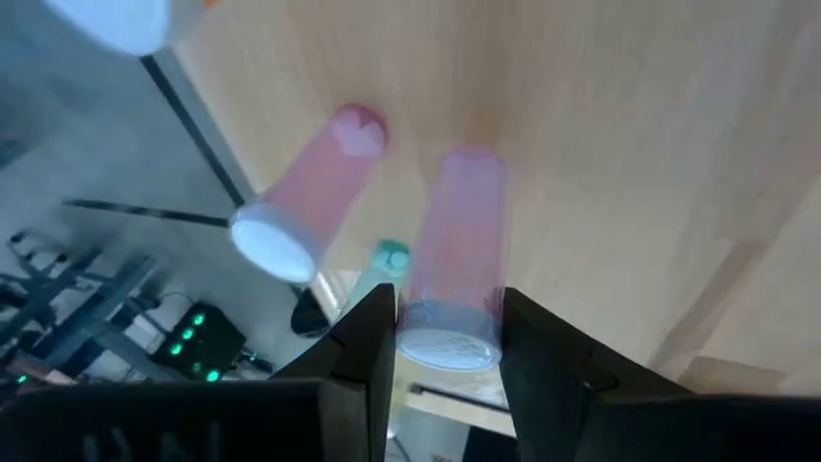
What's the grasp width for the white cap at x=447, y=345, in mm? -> Close to 22 mm.
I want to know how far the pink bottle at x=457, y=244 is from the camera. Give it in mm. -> Roughly 103 mm.
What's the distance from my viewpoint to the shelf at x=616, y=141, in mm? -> Around 127 mm.
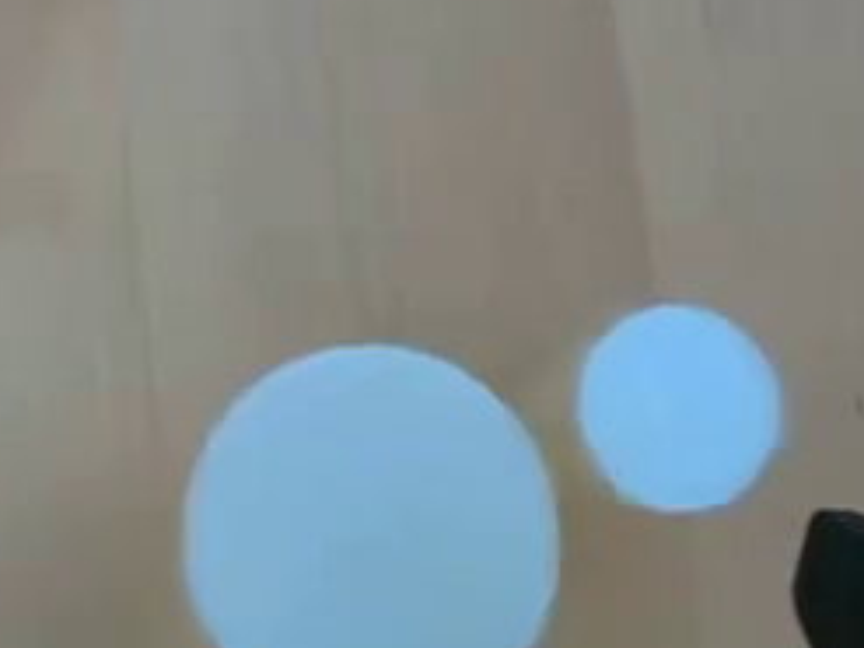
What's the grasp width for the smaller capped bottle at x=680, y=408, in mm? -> Close to 26 mm.
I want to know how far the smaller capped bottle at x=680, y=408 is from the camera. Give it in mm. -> Roughly 143 mm.
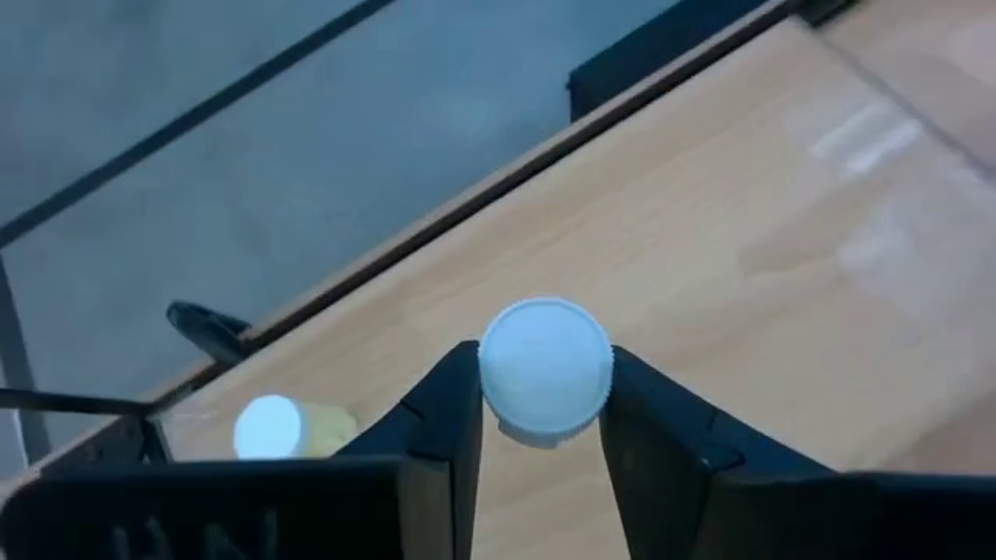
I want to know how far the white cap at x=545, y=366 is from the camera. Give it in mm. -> Roughly 94 mm.
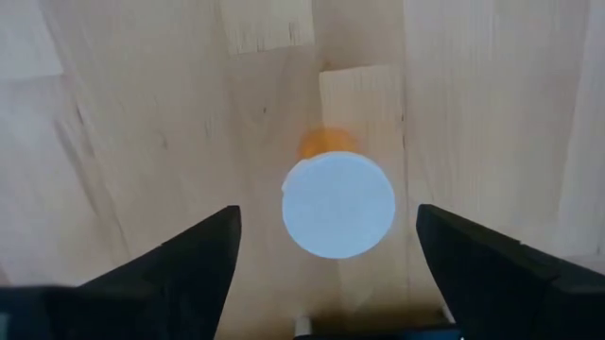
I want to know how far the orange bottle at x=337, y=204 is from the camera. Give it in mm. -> Roughly 117 mm.
